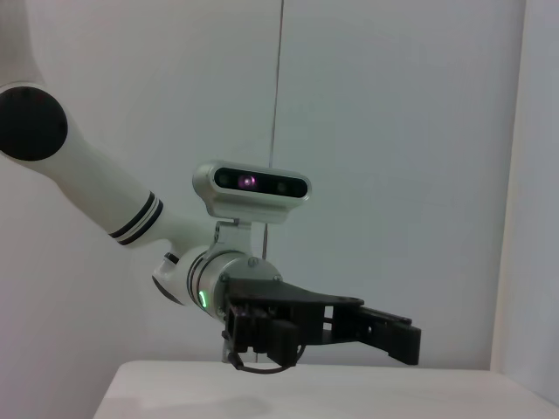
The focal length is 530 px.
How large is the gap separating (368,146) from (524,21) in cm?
31.5

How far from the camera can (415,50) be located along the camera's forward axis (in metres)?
0.803

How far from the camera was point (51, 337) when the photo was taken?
2.444 ft

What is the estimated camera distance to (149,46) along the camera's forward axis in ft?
2.417

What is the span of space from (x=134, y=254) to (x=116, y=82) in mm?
241

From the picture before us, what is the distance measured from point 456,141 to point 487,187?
3.52 inches

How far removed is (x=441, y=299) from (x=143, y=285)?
45.6 cm

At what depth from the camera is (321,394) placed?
27.33 inches

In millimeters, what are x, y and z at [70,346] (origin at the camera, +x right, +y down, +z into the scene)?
(-302, 192, 750)

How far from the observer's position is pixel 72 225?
29.08 inches

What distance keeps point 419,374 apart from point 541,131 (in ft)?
1.316

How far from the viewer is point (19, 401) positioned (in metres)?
0.744

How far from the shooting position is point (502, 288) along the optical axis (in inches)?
33.12

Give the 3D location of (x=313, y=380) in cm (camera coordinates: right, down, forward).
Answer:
(3.9, 23.7, 74.3)

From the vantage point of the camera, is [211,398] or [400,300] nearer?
[211,398]

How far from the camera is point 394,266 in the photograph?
82.1 centimetres

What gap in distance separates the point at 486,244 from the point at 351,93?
12.65 inches

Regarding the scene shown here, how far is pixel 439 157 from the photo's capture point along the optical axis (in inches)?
32.37

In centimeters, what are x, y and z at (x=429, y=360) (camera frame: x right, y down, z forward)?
(22.7, 23.7, 84.0)
